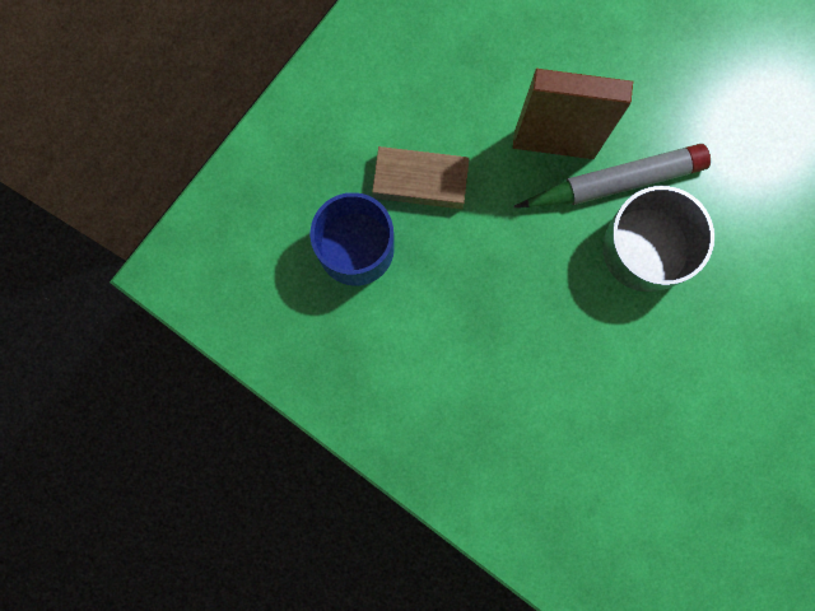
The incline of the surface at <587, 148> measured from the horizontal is 90 degrees.
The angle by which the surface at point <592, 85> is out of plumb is 90 degrees.
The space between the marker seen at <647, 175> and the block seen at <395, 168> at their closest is 0.034 m.
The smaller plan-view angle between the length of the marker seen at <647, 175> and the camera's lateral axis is 15 degrees.
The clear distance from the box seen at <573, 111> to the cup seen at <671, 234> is 0.040 m.
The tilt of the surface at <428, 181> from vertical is 90 degrees.
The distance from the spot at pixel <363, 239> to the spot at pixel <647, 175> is 0.195 m.
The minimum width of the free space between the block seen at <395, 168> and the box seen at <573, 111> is 0.033 m.
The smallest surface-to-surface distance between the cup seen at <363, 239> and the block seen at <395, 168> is 0.010 m.
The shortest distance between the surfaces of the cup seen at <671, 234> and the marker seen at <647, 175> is 0.010 m.
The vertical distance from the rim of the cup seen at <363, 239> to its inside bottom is 0.042 m.
